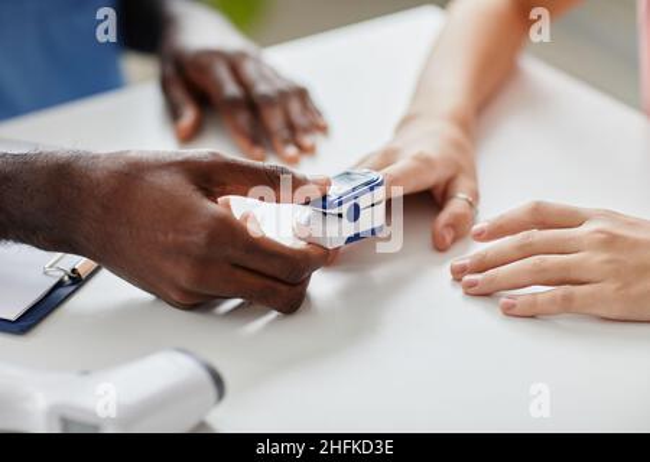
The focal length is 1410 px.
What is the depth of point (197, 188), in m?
0.694
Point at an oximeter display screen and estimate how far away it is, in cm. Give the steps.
Pixel: (347, 182)
Opposite edges: (328, 191), (369, 175)
Apparent size = √((369 - 328)² + (191 - 175)²) = 44 px
Physical size ≈ 2.3 cm
Distance from the camera = focal length × physical size / apparent size = 1410 × 2.3 / 44 = 73.7 cm
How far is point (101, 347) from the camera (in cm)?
69.6
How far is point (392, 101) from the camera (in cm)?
91.7
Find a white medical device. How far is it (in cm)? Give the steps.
Pixel: (345, 211)
Opposite edges: (304, 238), (383, 185)
Apparent size = √((383 - 304)² + (238 - 185)²) = 95 px
Physical size ≈ 4.9 cm
Distance from the camera = focal length × physical size / apparent size = 1410 × 4.9 / 95 = 72.7 cm
